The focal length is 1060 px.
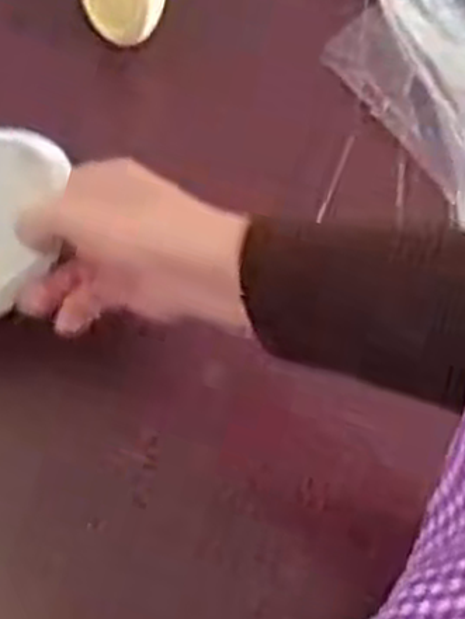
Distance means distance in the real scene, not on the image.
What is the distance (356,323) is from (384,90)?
0.251 metres

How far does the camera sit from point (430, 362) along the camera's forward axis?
1.543ft

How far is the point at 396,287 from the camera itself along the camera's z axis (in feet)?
1.542

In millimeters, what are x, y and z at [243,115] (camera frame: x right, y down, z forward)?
(8, -136, 732)

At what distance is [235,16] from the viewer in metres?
0.713

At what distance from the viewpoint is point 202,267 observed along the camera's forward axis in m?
0.489

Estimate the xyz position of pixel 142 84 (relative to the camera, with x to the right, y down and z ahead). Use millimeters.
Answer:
(-63, -159, 731)

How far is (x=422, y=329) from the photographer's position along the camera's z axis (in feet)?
1.543

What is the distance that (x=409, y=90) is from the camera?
0.676 metres

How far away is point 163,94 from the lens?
2.405ft

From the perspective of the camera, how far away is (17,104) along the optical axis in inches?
28.93

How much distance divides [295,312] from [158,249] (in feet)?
0.234

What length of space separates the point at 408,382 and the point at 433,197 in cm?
20.3

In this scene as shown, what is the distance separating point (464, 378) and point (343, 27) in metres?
0.324

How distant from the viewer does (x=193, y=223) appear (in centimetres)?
49.9

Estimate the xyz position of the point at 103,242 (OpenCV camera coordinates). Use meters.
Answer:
(-0.063, -0.033, 0.509)
